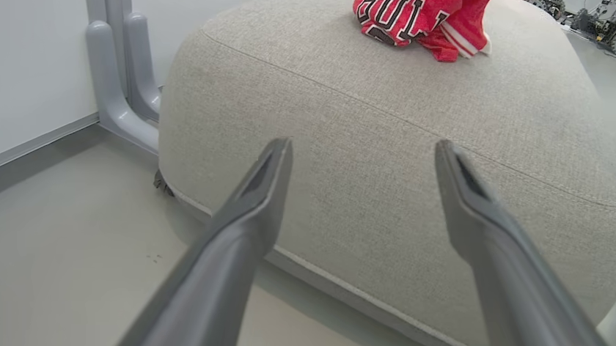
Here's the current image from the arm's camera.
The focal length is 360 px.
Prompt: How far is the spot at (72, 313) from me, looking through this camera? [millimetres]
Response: 478 mm

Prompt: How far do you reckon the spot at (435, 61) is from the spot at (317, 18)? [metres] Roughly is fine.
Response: 0.15 m

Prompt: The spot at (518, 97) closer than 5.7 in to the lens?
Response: no

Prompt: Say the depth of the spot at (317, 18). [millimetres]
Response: 414 mm

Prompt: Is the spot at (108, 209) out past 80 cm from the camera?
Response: no

